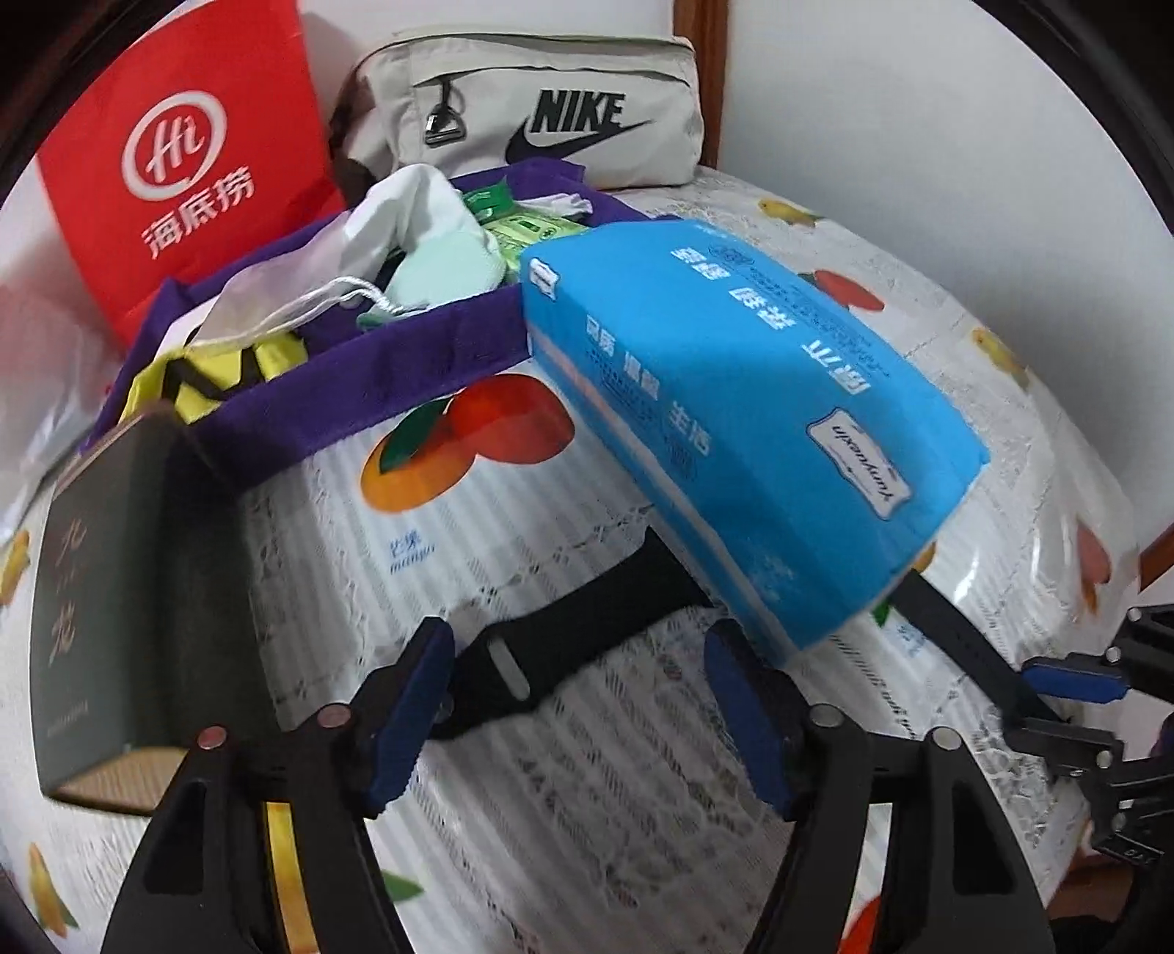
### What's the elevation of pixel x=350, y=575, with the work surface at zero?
0.0 cm.

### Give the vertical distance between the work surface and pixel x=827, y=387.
5.8 cm.

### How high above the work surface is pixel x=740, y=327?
5.8 cm.

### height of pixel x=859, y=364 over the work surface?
5.9 cm.

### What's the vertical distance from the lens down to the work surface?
12.4 cm.

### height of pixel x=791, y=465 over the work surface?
5.4 cm.

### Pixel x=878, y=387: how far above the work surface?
5.8 cm.

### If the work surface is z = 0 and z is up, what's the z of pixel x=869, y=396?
5.8 cm.

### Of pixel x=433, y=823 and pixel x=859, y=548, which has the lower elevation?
Pixel x=433, y=823.

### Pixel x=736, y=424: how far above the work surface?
5.3 cm.

